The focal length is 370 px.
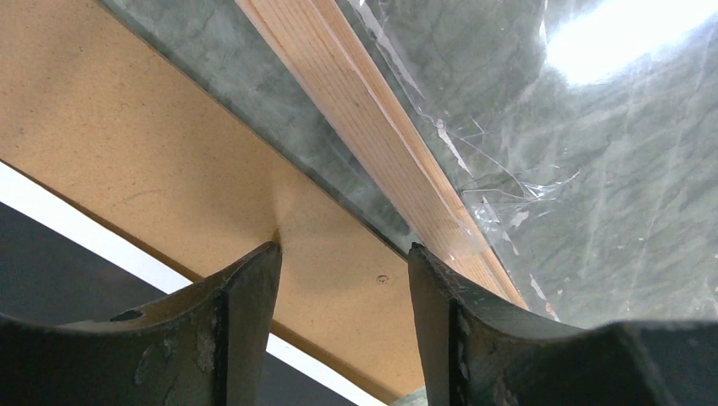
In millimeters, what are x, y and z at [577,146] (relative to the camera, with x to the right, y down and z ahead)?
(87, -23, 144)

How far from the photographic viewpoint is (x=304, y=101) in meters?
0.124

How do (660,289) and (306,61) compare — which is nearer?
(306,61)

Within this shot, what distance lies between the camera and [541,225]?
0.164 meters

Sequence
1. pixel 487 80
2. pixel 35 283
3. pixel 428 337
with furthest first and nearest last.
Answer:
pixel 35 283 > pixel 487 80 > pixel 428 337

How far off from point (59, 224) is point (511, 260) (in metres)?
0.192

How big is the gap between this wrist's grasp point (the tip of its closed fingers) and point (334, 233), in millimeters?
9

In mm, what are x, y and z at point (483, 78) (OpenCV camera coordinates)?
(43, -44, 125)

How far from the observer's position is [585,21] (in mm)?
118

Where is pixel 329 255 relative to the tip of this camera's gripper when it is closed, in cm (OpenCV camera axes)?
(-0.6, 0.5, 1.1)

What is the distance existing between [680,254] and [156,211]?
9.73 inches

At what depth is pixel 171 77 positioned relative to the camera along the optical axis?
115 millimetres

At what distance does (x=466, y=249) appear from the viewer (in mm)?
166

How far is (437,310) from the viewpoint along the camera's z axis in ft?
0.308

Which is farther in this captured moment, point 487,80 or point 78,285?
point 78,285

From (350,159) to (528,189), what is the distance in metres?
0.077

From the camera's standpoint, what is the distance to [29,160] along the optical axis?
12.4 cm

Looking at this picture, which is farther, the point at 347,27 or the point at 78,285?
the point at 78,285

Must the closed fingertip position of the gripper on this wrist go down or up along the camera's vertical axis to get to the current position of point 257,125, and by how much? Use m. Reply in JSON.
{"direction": "up", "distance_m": 0.045}

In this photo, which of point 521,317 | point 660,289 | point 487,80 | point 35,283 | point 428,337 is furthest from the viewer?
point 660,289

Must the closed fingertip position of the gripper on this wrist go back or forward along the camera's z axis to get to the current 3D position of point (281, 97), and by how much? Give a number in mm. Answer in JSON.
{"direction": "back", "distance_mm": 27}

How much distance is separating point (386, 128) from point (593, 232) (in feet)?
0.376

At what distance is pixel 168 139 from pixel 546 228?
161mm

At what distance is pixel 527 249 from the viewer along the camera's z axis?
172 millimetres

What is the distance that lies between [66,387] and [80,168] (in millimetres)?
110

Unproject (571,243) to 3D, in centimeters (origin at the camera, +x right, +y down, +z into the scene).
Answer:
(10.2, 1.8, 17.2)

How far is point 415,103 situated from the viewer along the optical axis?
128 mm
